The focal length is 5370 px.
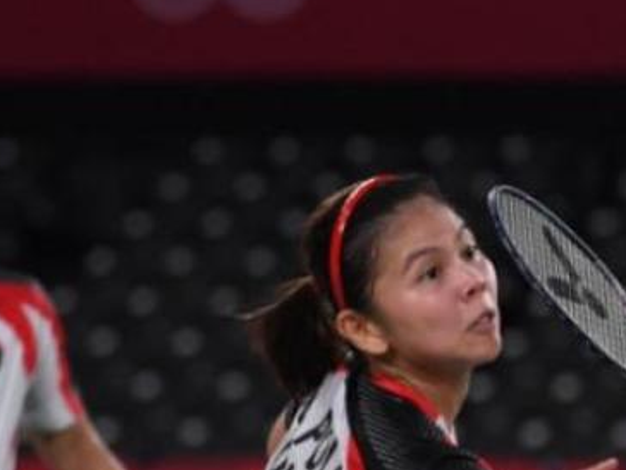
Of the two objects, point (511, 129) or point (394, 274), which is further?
point (511, 129)

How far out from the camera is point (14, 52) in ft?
47.6

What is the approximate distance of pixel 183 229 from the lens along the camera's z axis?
49.1 feet

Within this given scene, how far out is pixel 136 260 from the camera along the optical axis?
586 inches

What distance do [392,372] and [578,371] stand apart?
9.28m

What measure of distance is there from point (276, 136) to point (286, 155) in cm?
7

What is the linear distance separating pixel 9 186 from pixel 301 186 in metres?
0.81

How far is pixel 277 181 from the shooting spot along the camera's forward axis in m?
15.0

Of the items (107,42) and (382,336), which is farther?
(107,42)

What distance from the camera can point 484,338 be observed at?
5047 mm

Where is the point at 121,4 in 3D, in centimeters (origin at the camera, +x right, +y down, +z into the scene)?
(-52, -62, 1446)

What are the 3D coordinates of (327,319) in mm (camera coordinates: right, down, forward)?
(15, 85, 5449)

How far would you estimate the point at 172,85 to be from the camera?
48.6 feet

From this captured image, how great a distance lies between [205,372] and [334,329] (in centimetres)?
922

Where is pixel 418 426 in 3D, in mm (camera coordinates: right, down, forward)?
(98, 178, 4999)

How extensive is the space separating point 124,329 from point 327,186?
27.0 inches

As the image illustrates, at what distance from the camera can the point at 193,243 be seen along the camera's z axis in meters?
14.9

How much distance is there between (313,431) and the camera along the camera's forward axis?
17.0 ft

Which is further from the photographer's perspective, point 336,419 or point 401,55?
point 401,55

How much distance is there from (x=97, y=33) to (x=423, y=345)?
9.40 metres

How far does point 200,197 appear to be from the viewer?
15.0 metres
